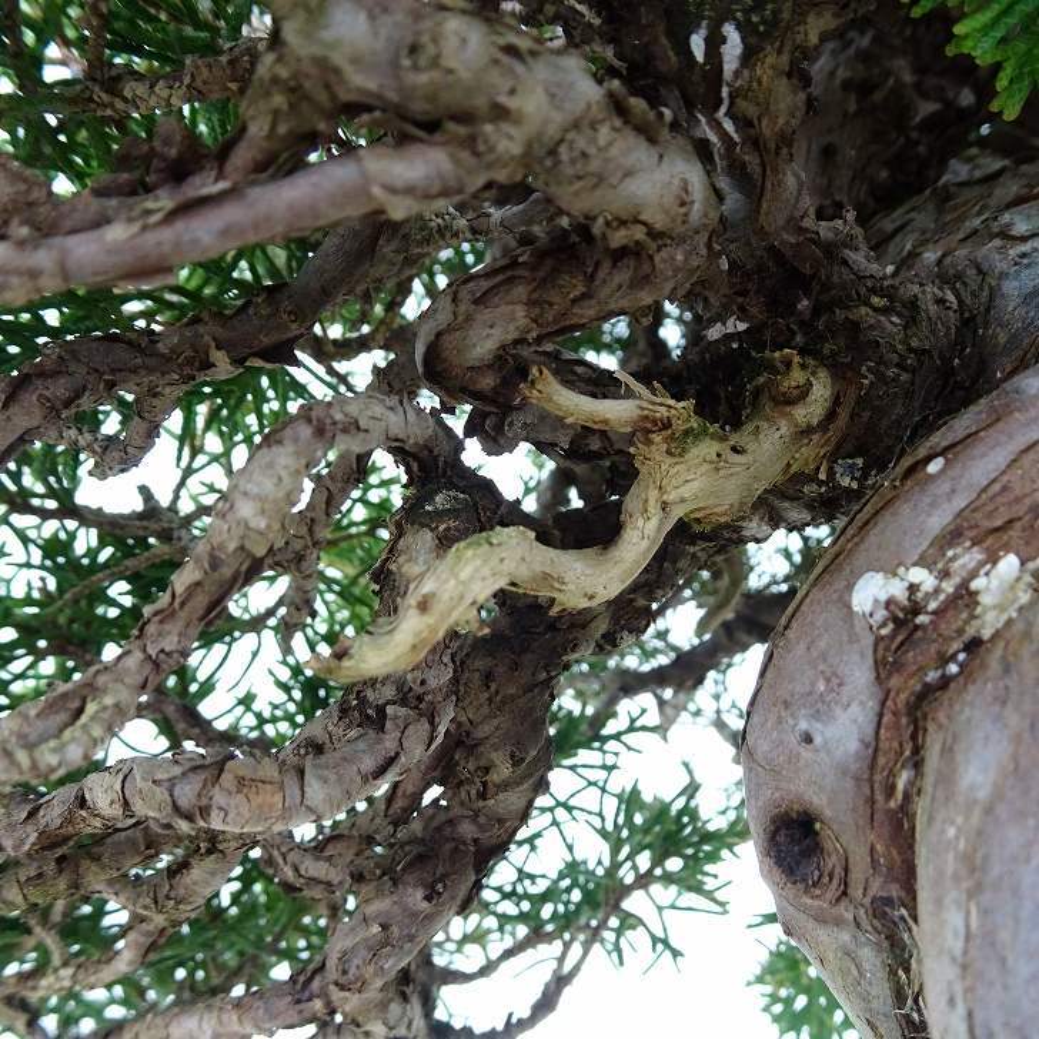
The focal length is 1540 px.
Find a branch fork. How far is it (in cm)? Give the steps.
Pixel: (647, 510)
Edge pixels: (317, 672), (831, 381)
Apparent size = sqrt((831 - 317)^2 + (672 - 381)^2) = 591 px
Actual size: about 9.5 cm
Distance = focal length * actual size / apparent size = 1540 * 9.5 / 591 = 24.8 cm
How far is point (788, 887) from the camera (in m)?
0.24
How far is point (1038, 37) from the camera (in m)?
0.23
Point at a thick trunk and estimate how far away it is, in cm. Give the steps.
Pixel: (915, 741)
Edge pixels: (887, 1038), (944, 427)
Apparent size = sqrt((944 - 887)^2 + (1038 - 427)^2) = 614 px
Actual size: about 9.0 cm
Distance = focal length * actual size / apparent size = 1540 * 9.0 / 614 = 22.6 cm
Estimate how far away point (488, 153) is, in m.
0.20
